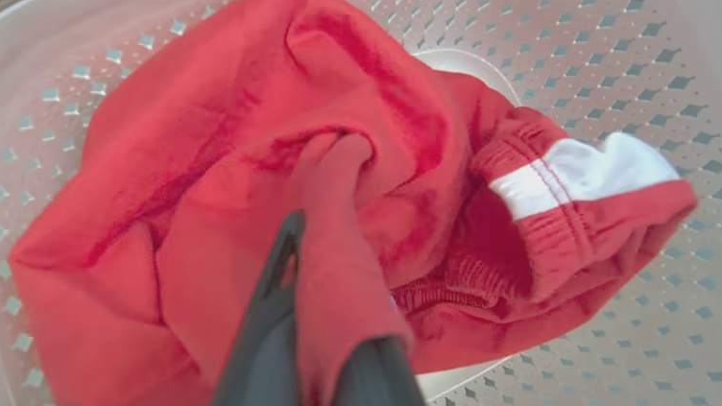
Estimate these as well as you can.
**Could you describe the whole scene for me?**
Crumpled red fabric with a white stripe and gathered elastic edges lies in a pale basket with small diamond-shaped holes. Dark gripper fingers reach in from the bottom of the view, and a fold of the red cloth is bunched up between them.

**Determine whether the spot at pixel (460,213) is positioned farther from the camera than the spot at pixel (644,202). Return a boolean.**
true

**What's the distance from my viewpoint to the red clothing seen at (252,110)? [centimeters] No need to be exact. Don't use digits.**
seventeen centimetres

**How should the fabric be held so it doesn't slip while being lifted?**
Pinch a thick fold firmly.

**I need to know which of the spot at pixel (450,64) and the spot at pixel (137,360) is farther from the camera.**
the spot at pixel (450,64)

**Work out how far the spot at pixel (48,353) is from the camera's viewpoint. [centimeters] No need to be exact. Don't use digits.**
fourteen centimetres

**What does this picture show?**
A dark gripper is at a fold of red cloth inside a light-coloured perforated basket.

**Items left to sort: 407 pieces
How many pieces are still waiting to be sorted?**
407 pieces

